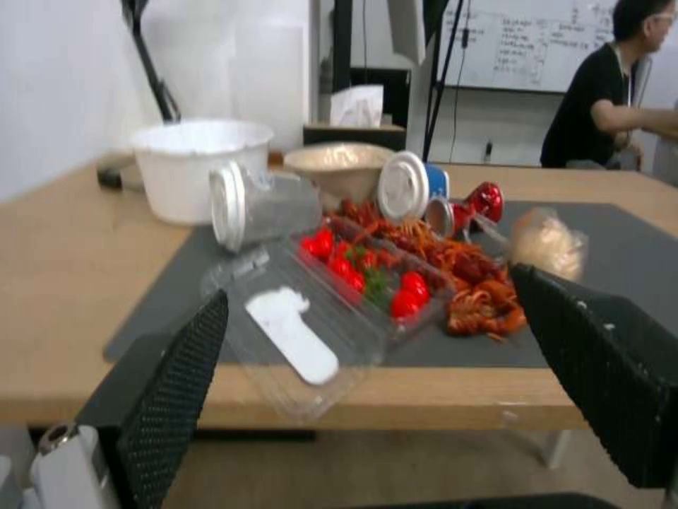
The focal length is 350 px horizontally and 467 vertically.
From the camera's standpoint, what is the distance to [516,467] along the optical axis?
1122 mm

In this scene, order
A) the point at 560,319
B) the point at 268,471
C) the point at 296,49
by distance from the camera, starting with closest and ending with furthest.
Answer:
the point at 560,319, the point at 296,49, the point at 268,471

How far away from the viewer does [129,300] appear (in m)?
0.359

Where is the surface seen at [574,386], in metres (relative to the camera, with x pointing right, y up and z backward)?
(0.060, -0.024, -0.089)

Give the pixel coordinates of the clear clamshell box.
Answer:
(311,333)

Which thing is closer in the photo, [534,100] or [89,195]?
[89,195]

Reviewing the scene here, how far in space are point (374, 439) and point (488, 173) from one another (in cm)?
75.0

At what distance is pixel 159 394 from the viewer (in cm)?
7.7

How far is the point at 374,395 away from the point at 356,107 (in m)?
0.595

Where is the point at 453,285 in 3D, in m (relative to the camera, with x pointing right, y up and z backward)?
(0.115, -0.018, -0.355)

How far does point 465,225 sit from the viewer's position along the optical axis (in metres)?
0.479

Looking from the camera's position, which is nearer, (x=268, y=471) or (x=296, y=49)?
(x=296, y=49)

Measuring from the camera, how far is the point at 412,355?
310 millimetres

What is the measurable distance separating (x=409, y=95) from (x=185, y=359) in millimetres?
2828

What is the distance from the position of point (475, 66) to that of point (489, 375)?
262.8 cm

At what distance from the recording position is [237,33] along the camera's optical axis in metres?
0.722

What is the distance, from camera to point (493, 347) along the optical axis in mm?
320

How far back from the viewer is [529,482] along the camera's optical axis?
107.9 centimetres
